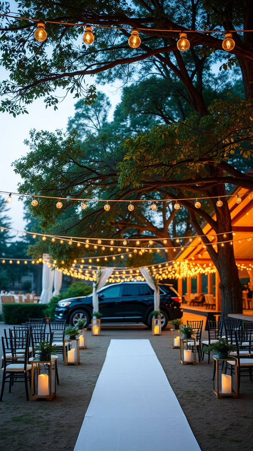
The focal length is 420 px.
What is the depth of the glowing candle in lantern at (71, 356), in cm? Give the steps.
Edge pixels: (71, 348), (71, 362)
Real size ≈ 30.9 cm
Apparent size = 362 − 348 = 14 px
Distance = focal length × real size / apparent size = 420 × 30.9 / 14 = 927.0 cm
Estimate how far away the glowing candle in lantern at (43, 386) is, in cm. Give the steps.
Edge pixels: (43, 373), (43, 395)
Real size ≈ 33.2 cm
Apparent size = 395 − 373 = 22 px
Distance = focal length × real size / apparent size = 420 × 33.2 / 22 = 633.8 cm
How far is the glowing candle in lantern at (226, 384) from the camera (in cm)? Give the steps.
Edge pixels: (226, 374), (226, 393)
Real size ≈ 29.7 cm
Apparent size = 393 − 374 = 19 px
Distance = focal length × real size / apparent size = 420 × 29.7 / 19 = 656.5 cm
